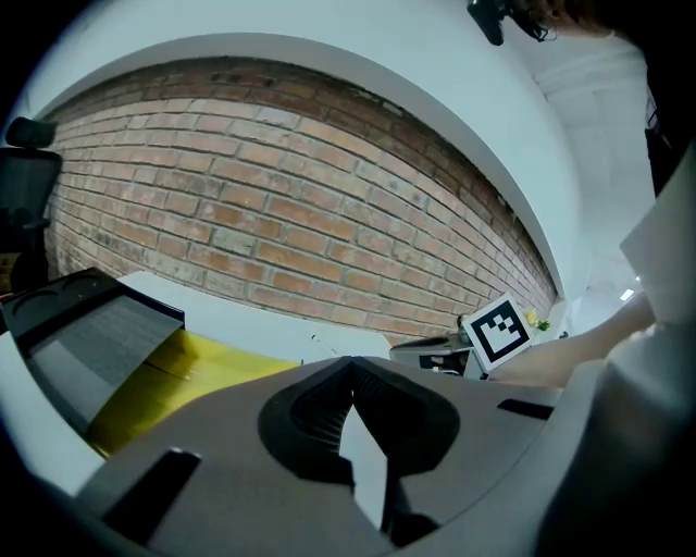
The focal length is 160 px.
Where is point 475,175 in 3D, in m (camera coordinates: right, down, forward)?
(0.495, -0.400, 0.485)

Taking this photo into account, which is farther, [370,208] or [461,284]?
[461,284]

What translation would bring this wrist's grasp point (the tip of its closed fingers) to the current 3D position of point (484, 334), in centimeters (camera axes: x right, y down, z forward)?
(13.8, 0.8, 3.3)

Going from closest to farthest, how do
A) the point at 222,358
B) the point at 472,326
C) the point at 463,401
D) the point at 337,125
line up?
1. the point at 463,401
2. the point at 472,326
3. the point at 222,358
4. the point at 337,125

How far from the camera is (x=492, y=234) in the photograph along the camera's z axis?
57.6 centimetres

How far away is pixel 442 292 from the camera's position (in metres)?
0.566

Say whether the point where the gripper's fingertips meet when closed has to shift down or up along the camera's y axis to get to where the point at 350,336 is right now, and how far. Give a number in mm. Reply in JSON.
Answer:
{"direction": "down", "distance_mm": 118}

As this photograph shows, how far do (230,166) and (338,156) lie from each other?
0.282 meters

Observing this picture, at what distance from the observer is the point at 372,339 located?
0.479m

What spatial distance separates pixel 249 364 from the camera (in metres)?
0.211

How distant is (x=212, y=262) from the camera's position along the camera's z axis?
0.359 m

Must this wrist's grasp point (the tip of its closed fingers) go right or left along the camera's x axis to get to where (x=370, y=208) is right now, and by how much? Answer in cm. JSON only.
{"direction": "right", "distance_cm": 5.0}

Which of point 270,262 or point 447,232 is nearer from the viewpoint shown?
point 270,262

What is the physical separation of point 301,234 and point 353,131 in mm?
324

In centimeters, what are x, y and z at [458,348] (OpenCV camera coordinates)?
(13.0, 8.5, 16.5)

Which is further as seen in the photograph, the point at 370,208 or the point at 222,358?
the point at 370,208

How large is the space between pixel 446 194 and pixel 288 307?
2.037ft

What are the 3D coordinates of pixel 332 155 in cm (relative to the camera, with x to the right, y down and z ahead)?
(-4.4, -32.0, 36.9)

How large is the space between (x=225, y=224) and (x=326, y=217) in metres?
0.262

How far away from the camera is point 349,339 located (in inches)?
17.31

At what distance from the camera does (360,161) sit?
1.279 ft

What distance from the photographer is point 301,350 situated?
1.077ft

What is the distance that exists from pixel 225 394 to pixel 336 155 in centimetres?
49.2

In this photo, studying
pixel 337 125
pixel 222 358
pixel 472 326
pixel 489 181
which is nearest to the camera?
pixel 472 326

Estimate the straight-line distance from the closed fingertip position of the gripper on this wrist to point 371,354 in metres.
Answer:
0.331

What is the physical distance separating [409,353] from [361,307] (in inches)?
11.39

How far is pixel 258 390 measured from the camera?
6.3cm
